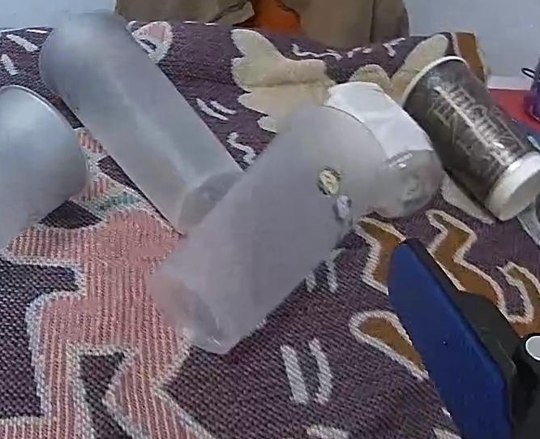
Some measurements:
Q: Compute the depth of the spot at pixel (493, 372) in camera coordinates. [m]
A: 0.080 m
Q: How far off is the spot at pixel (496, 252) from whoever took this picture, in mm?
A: 369 mm
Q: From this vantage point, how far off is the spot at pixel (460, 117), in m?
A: 0.392 m
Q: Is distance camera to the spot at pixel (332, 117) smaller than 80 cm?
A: yes
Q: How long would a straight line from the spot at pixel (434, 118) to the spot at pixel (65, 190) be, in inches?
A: 11.9 in
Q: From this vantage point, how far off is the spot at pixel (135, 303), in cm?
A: 28.0 cm
